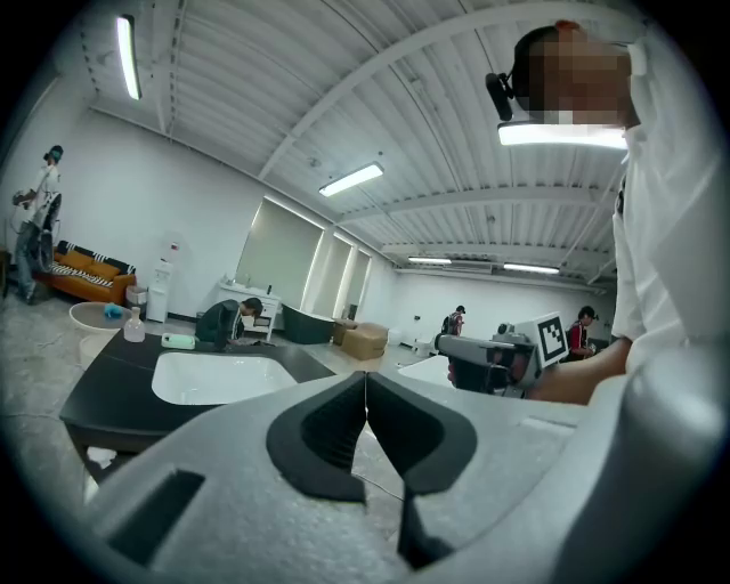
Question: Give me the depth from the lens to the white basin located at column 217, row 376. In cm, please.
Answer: Its depth is about 44 centimeters.

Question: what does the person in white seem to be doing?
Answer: they seem to be working with hand-held grippers near the sink counter, though the exact task isn't clear.

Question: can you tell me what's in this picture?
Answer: it's a fisheye view past a gripper's black fingers into a big white room, with a person in a white top close by on the right, a dark counter with a white sink, an orange sofa, and several other people in the background.

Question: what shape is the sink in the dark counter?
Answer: it's roughly rectangular with rounded corners.

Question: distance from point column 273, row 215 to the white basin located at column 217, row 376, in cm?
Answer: Roughly 351 centimeters in a straight line.

